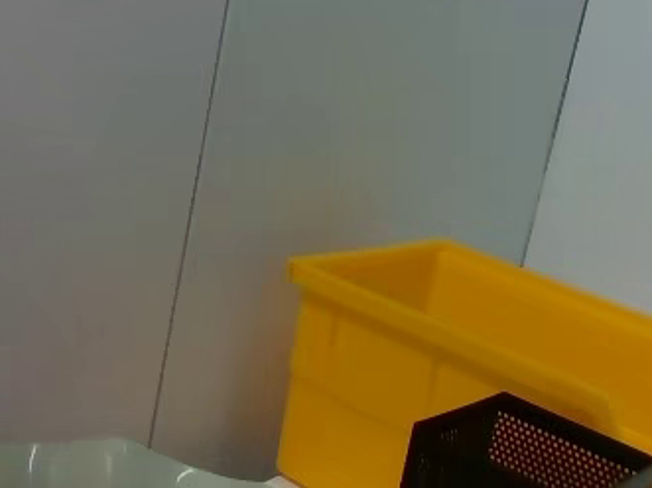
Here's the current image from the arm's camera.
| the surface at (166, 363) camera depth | 59.1 cm |
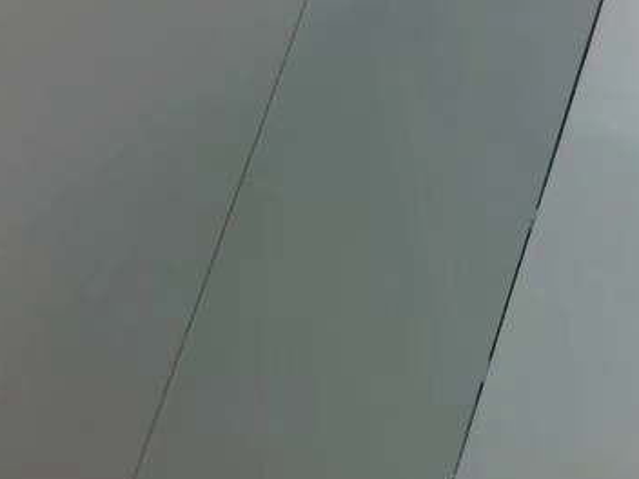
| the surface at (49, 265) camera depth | 59.5 cm |
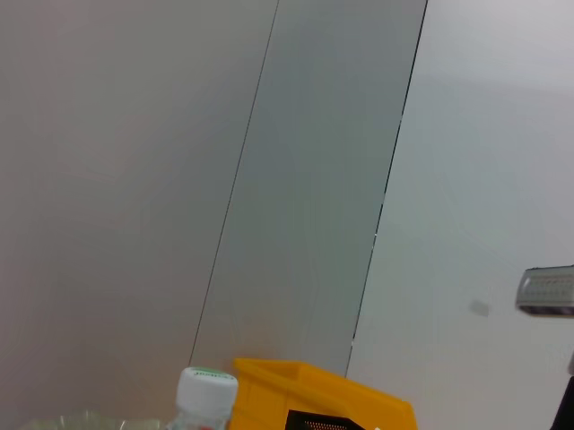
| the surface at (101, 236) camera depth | 54.8 cm |
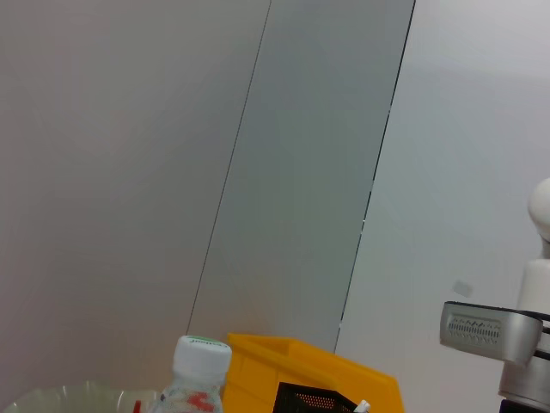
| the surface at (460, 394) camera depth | 88.9 cm |
